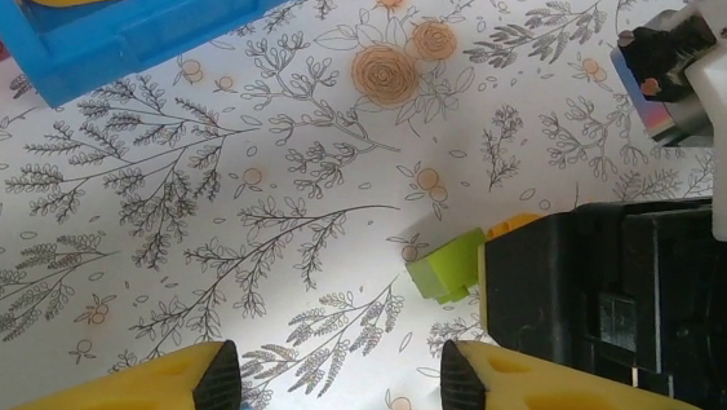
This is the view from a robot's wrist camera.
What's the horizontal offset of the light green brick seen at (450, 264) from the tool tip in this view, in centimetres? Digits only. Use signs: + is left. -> -5.3
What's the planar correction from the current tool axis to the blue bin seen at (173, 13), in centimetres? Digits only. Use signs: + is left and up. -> [7.2, 4.1]
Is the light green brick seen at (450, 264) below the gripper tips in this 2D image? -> no
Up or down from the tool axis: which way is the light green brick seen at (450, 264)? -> down
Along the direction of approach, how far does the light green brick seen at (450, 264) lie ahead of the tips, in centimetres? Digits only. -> 12.3
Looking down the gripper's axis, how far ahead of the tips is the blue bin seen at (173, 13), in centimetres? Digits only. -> 16.2
